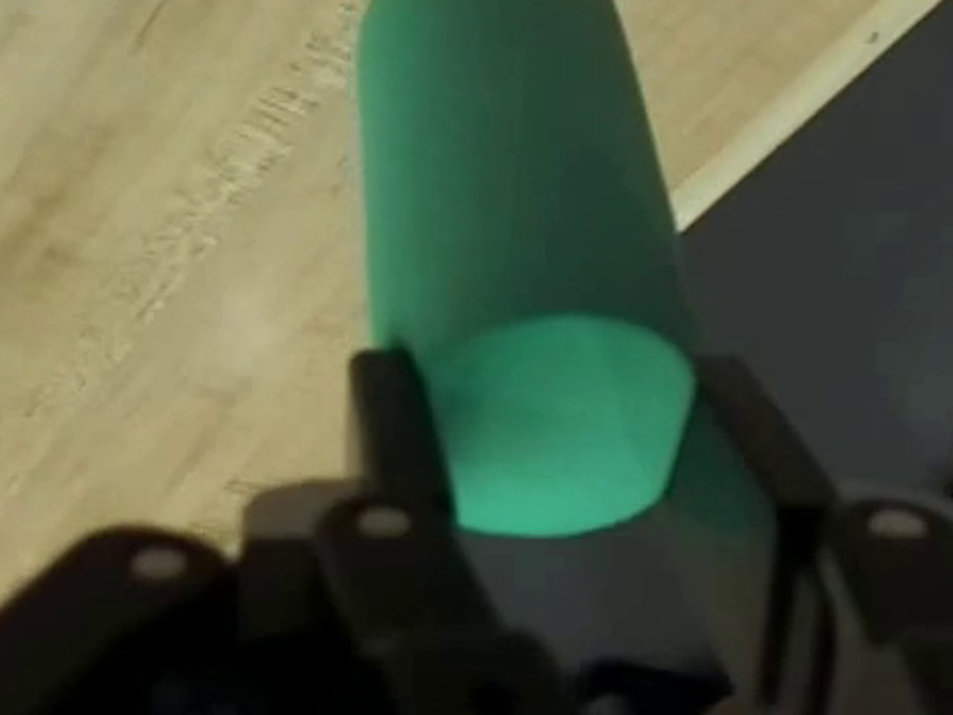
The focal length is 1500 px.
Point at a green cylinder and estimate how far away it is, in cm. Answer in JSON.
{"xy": [525, 289], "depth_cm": 16.1}
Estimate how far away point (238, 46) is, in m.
0.466
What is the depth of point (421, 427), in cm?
14.6
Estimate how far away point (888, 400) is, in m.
2.286
